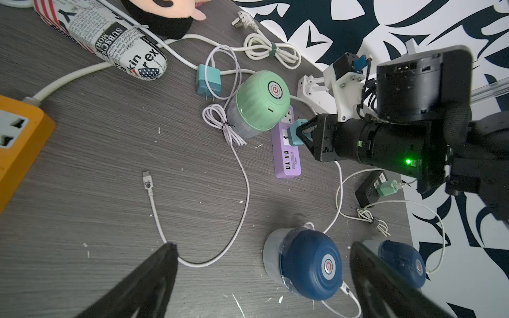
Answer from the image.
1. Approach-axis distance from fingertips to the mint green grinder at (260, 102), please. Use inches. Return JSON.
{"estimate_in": 8.3}
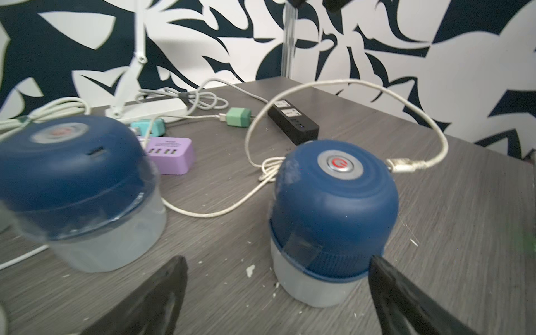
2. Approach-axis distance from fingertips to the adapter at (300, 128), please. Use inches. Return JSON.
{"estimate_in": 10.9}
